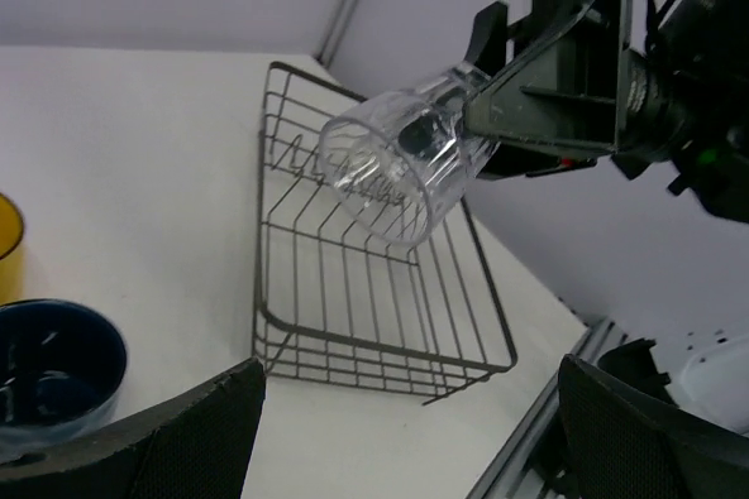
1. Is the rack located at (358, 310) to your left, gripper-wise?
yes
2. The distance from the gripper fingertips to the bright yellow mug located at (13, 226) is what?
approx. 13.4in
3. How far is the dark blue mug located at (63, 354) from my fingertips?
approx. 11.9in
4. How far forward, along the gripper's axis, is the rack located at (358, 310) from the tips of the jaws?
approx. 10.9in
